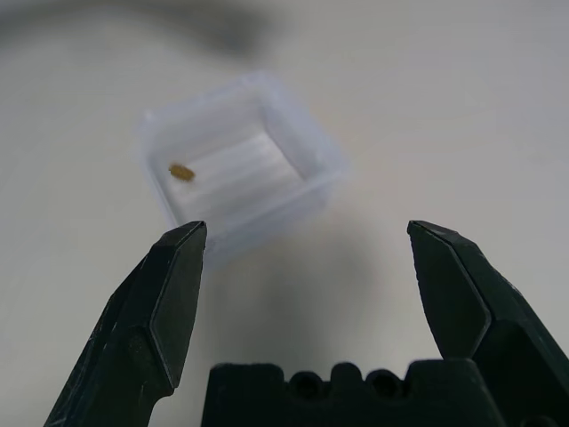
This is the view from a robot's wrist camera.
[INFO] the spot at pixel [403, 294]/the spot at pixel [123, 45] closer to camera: The spot at pixel [403, 294].
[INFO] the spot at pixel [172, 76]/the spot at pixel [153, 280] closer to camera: The spot at pixel [153, 280].
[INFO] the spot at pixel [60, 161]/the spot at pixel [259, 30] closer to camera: The spot at pixel [60, 161].
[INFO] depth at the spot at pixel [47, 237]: 22.9 centimetres.
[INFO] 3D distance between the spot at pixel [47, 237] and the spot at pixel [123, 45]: 22.9 centimetres.
